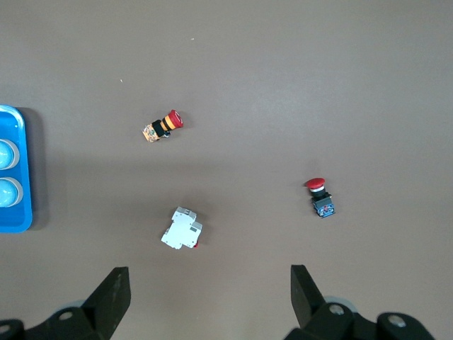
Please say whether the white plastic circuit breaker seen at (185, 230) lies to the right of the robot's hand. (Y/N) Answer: N
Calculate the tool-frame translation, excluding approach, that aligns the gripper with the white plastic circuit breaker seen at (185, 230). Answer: The sideways and vertical offset from the gripper's axis to the white plastic circuit breaker seen at (185, 230) is 7.4 cm to the left and 10.9 cm down.
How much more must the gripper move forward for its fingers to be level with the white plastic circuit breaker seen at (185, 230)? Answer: The axial distance from the jaws to the white plastic circuit breaker seen at (185, 230) is 39.4 cm.
